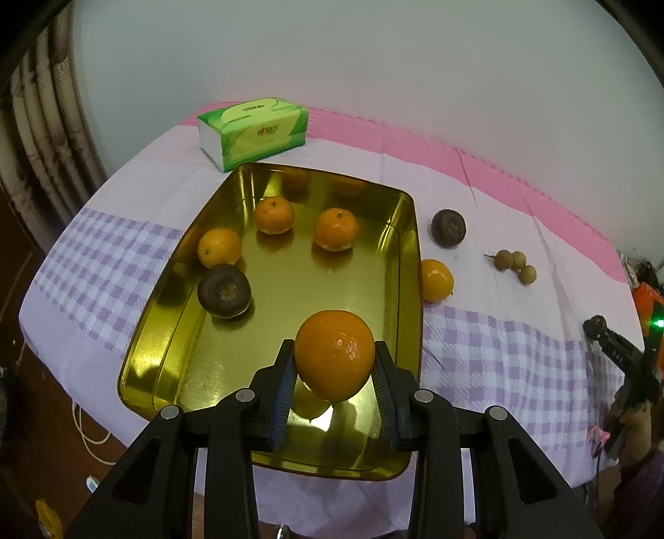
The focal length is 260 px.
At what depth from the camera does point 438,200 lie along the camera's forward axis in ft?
1.028

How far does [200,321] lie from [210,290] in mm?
34

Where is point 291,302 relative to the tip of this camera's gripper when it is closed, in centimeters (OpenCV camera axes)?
(-3.3, -1.8, 7.3)

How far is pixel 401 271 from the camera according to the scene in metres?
0.228

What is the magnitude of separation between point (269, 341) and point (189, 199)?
0.641ft

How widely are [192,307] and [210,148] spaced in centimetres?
23.2

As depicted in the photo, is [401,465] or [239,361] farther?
[239,361]

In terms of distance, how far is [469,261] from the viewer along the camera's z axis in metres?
0.260

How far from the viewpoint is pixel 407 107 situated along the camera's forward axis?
0.401 metres

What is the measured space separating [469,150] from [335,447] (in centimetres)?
56.2

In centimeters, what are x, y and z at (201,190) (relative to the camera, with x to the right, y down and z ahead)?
(-15.8, -10.7, 26.2)

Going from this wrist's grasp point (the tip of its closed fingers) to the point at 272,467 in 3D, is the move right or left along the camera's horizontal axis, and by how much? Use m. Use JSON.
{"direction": "left", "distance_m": 0.030}

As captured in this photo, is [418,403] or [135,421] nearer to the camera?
[418,403]

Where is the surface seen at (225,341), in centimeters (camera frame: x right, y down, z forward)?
(-8.1, 4.6, 17.7)

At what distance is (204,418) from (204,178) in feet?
0.982

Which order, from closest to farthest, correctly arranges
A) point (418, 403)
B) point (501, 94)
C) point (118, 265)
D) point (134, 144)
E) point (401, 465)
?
point (418, 403)
point (401, 465)
point (118, 265)
point (501, 94)
point (134, 144)

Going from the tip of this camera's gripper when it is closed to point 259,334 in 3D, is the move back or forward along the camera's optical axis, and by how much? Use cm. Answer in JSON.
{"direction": "forward", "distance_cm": 5.4}

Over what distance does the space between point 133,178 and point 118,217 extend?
8.7 cm

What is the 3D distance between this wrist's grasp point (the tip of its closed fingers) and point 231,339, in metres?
0.091

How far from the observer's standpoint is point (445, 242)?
258mm

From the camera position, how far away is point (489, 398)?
0.565 feet

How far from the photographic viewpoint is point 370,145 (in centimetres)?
37.2

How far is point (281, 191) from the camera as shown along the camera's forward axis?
9.82 inches

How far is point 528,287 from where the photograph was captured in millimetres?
256

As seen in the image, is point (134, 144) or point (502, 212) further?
point (134, 144)

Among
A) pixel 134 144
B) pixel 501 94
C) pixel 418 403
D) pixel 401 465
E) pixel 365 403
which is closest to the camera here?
pixel 418 403

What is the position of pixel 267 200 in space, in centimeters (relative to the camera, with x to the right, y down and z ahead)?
(-6.0, -7.4, 22.1)
